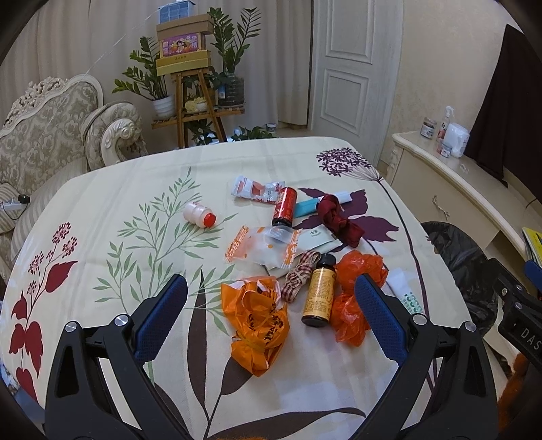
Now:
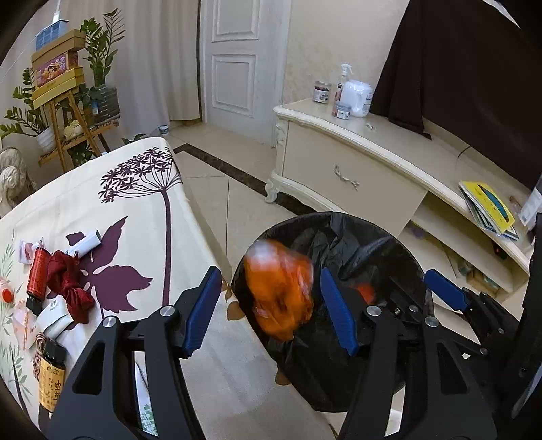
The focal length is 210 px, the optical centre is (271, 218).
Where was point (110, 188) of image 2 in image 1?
[329, 166]
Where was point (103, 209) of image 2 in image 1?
[334, 179]
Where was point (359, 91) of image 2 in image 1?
[459, 135]
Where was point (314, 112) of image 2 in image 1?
[421, 146]
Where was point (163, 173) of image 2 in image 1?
[369, 169]
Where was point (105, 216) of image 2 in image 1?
[338, 185]
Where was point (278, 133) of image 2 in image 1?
[392, 157]
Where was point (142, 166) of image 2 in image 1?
[349, 159]
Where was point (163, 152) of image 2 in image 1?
[358, 153]
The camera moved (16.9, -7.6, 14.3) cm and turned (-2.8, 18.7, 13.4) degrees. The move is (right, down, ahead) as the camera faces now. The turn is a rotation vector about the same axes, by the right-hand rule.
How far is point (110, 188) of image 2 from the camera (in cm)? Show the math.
In image 1: (329, 166)
Lens distortion: too large to triangulate
Estimated depth ≈ 20.9 cm
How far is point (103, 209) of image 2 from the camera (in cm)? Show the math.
In image 1: (334, 179)
Lens distortion: too large to triangulate
Estimated depth ≈ 18.3 cm
